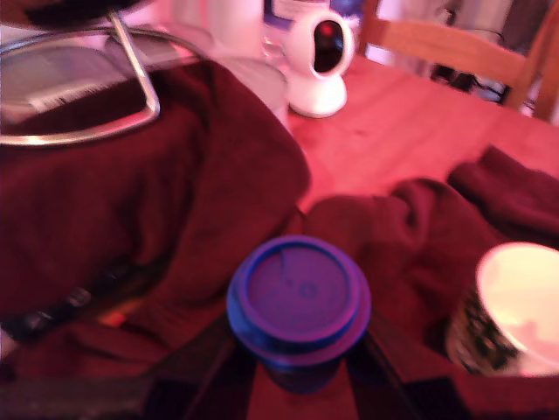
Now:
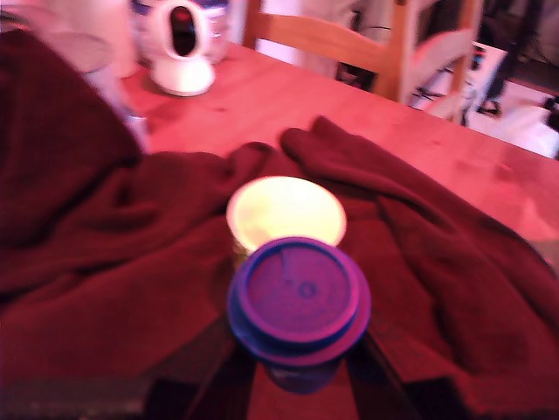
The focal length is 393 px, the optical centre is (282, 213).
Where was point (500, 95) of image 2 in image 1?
out of view
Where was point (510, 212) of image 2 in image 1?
out of view
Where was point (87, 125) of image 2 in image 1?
[278, 172]
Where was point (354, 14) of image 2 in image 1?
[449, 14]
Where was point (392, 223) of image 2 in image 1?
out of view
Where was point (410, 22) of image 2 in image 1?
out of view
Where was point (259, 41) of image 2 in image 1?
[369, 47]
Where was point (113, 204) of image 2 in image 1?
hidden
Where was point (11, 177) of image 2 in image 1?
[201, 232]
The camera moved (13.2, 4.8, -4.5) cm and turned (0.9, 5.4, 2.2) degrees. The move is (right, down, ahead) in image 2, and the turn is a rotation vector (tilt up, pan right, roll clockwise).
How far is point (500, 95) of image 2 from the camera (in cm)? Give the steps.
Same point in image 1: out of view, so can't triangulate
Depth ~ 236.2 cm
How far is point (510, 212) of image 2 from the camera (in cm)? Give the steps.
Same point in image 1: out of view, so can't triangulate
Depth ~ 44.2 cm
